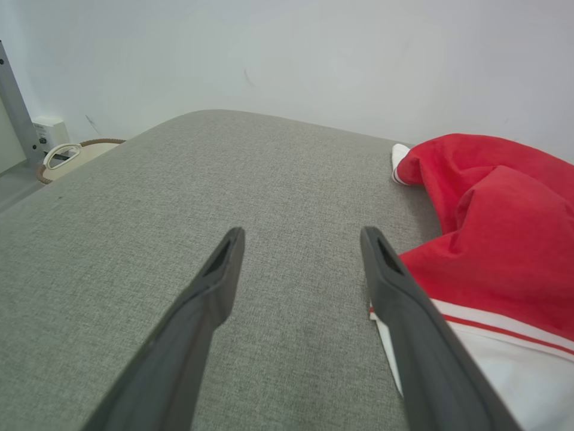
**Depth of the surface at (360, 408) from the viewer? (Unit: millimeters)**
About 148 mm.

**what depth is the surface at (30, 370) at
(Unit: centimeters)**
Maybe 15.5 cm.

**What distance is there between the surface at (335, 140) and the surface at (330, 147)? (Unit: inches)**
Estimated: 1.3 in.

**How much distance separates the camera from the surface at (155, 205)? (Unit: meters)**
Its depth is about 0.250 m.

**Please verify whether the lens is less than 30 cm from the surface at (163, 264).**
Yep.

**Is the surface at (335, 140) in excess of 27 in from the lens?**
Nope.

